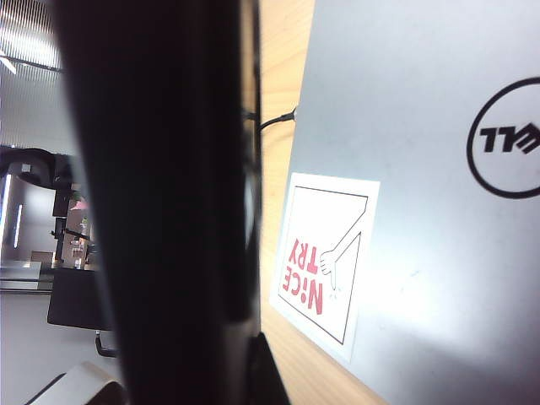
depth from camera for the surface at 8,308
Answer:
140.3in.
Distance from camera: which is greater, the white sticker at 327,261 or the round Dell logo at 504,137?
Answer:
The white sticker.
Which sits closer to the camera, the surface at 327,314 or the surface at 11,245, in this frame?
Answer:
The surface at 327,314.
